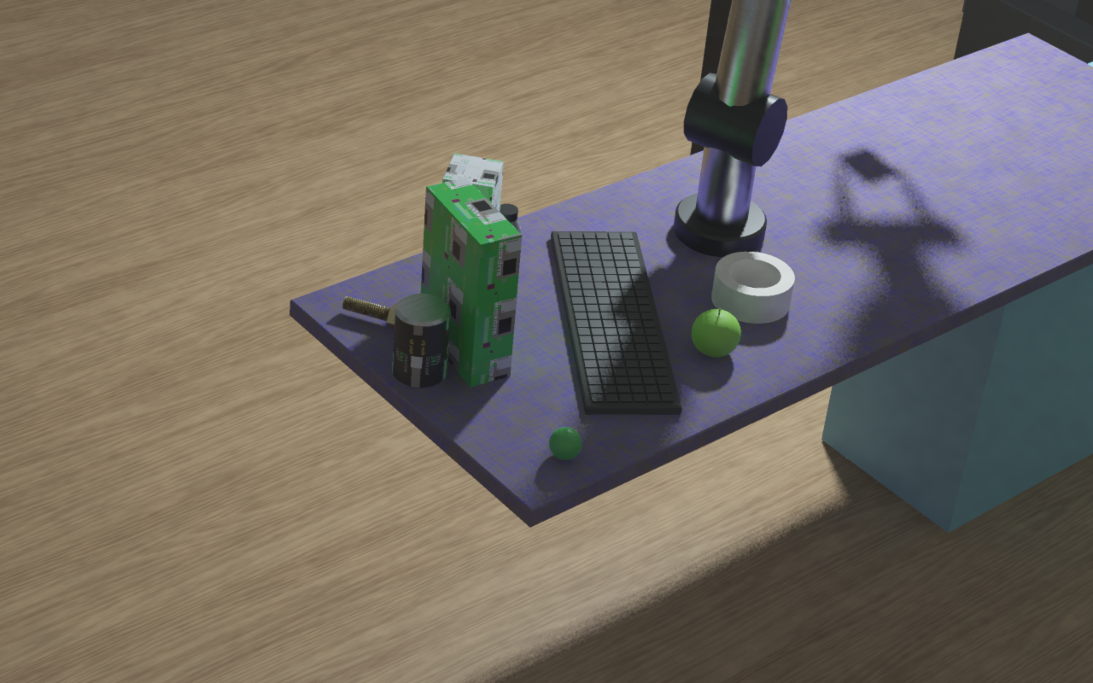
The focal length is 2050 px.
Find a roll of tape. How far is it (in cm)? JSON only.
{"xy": [756, 276], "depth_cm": 300.0}
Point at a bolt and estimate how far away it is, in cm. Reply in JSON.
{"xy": [370, 310], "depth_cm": 285.4}
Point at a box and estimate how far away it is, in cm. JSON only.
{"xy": [472, 277], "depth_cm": 267.0}
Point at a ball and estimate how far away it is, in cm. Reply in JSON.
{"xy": [565, 443], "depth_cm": 262.0}
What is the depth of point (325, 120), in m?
4.766
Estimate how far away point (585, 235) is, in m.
3.059
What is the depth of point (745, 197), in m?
3.052
